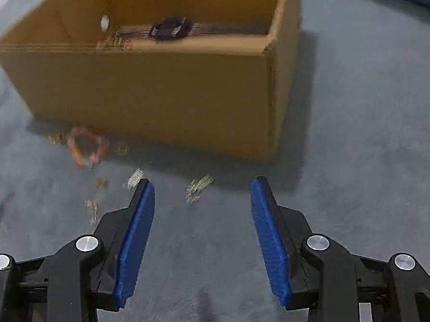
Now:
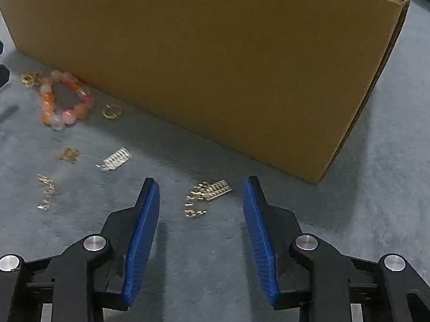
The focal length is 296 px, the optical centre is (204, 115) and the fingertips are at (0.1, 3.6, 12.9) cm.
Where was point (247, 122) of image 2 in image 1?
[213, 134]
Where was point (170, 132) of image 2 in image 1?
[166, 152]
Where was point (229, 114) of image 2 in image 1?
[200, 132]
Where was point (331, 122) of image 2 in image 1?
[258, 123]
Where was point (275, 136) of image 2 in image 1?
[232, 139]
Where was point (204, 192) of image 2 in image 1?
[196, 186]
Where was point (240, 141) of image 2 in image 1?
[213, 147]
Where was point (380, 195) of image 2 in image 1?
[321, 162]
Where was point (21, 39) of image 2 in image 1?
[39, 109]
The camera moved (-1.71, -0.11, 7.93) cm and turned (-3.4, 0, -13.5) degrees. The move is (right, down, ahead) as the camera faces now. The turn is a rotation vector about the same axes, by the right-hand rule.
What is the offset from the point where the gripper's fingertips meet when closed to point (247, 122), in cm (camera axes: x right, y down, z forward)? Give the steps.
Match in image 1: (213, 134)
Lens distortion: small
Corrected for the turn = (213, 134) rotated by (3.4, 0, 13.5) degrees = (210, 118)
Parallax in x = 210 - 247 = -37 px
Pixels from centre = 210 - 204 = 6 px
Depth = (focal length × move right - pixels from centre × move ahead) / parallax = (296 × (-1.71) - 6 × 7.93) / (-37) = (-506.16 - 47.58) / (-37) = -553.74 / (-37) = 15.0 cm
Right of the camera = (x - centre x) × depth / focal length = (247 - 204) × 15.0 / 296 = 2.2 cm
Down from the camera = (y - centre y) × depth / focal length = (122 - 115) × 15.0 / 296 = 0.4 cm
From the fingertips = (right, down, depth) - fingertips = (2.2, 0.4, 15.0) - (0.1, 3.6, 12.9) = (2.1, -3.2, 2.1) cm
Is that point where the fingertips would close? no
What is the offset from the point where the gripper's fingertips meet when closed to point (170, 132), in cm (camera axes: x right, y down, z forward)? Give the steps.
Match in image 1: (166, 152)
Lens distortion: small
Corrected for the turn = (166, 152) rotated by (3.4, 0, 13.5) degrees = (161, 125)
Parallax in x = 161 - 170 = -9 px, too small to triangulate
Depth by eye ≈ 17.6 cm
Right of the camera = (x - centre x) × depth / focal length = (170 - 204) × 17.6 / 296 = -2.0 cm
Down from the camera = (y - centre y) × depth / focal length = (132 - 115) × 17.6 / 296 = 1.0 cm
From the fingertips = (right, down, depth) - fingertips = (-2.0, 1.0, 17.6) - (0.1, 3.6, 12.9) = (-2.1, -2.6, 4.7) cm
Is that point where the fingertips would close? no
